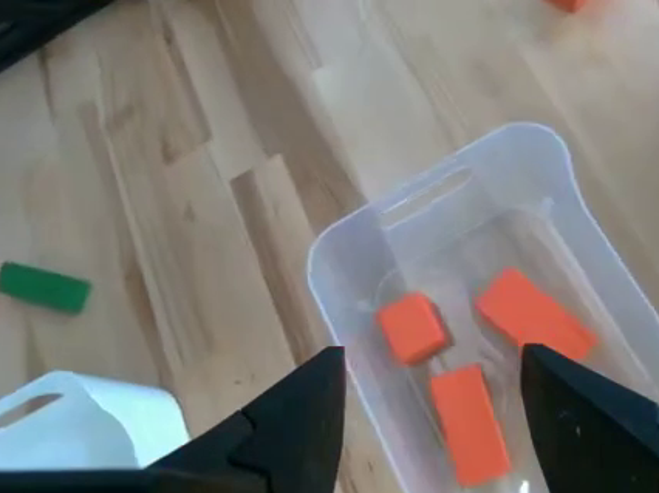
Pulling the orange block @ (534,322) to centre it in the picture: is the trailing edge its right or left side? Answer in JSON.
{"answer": "right"}
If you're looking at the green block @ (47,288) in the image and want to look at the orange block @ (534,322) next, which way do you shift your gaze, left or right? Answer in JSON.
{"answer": "right"}
